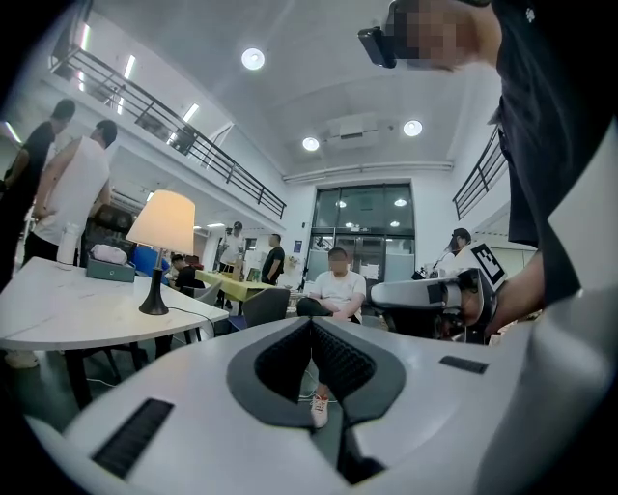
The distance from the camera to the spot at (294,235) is 5.2 metres.
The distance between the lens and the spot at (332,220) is 5.1 metres.
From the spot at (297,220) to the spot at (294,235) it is 0.6 metres.
